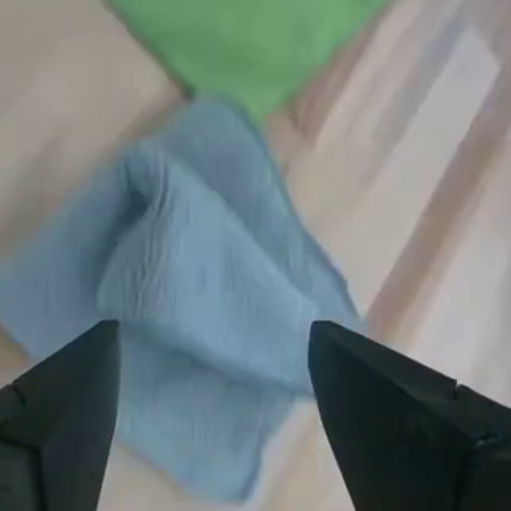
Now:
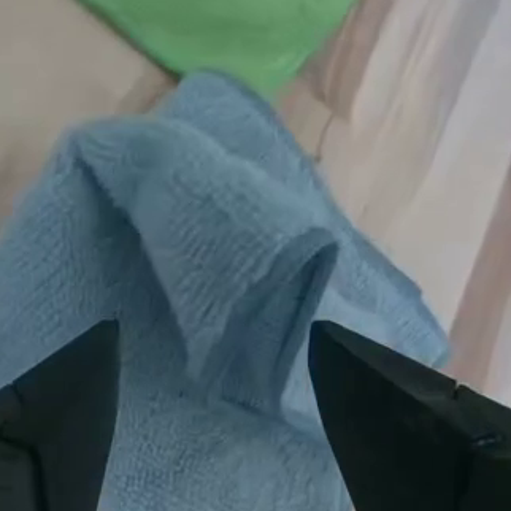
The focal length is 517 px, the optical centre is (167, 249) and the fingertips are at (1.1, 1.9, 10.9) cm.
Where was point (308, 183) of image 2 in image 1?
[277, 189]
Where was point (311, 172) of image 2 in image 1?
[281, 181]
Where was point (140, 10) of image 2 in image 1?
[171, 37]
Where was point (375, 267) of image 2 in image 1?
[315, 261]
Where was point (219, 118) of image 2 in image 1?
[220, 138]
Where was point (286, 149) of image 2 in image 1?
[265, 162]
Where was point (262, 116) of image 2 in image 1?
[252, 136]
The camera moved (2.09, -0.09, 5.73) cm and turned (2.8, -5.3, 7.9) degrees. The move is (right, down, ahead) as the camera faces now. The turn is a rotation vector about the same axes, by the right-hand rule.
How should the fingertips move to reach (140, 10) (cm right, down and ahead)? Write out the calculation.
Match in image 1: (171, 37)
Lens distortion: small
Corrected for the turn = (171, 37) rotated by (-2.8, 5.3, -7.9) degrees = (191, 64)
Parallax in y = 64 - 10 = 54 px
Pixels from centre = 64 - 249 = -185 px
Depth = (focal length * move down - pixels from centre * move ahead) / parallax = (517 * (-0.09) - (-185) * 5.73) / 54 = (-46.53 - (-1060.05)) / 54 = 1013.52 / 54 = 18.8 cm
Right of the camera = (x - centre x) * depth / focal length = (140 - 167) * 18.8 / 517 = -1.0 cm
Down from the camera = (y - centre y) * depth / focal length = (10 - 249) * 18.8 / 517 = -8.7 cm
Offset = (right, down, depth) - fingertips = (-1.0, -8.7, 18.8) - (1.1, 1.9, 10.9) = (-2.1, -10.6, 7.9) cm
Between the fingers? no
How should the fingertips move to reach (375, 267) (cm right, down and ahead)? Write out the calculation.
Match in image 1: (315, 261)
Lens distortion: small
Corrected for the turn = (315, 261) rotated by (-2.8, 5.3, -7.9) degrees = (370, 263)
Parallax in x = 370 - 375 = -5 px, too small to triangulate
Depth: about 21.0 cm
Right of the camera = (x - centre x) * depth / focal length = (375 - 167) * 21.0 / 517 = 8.4 cm
Down from the camera = (y - centre y) * depth / focal length = (267 - 249) * 21.0 / 517 = 0.7 cm
Offset = (right, down, depth) - fingertips = (8.4, 0.7, 21.0) - (1.1, 1.9, 10.9) = (7.3, -1.2, 10.1) cm
Between the fingers? no
